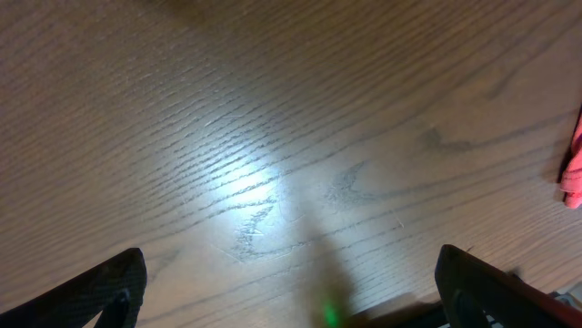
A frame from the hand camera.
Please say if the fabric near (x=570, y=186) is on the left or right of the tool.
That's right.
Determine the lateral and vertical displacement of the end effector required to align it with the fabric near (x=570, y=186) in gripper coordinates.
Shift 236 mm right and 49 mm down.
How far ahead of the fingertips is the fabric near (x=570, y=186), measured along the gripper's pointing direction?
Around 145 mm to go.
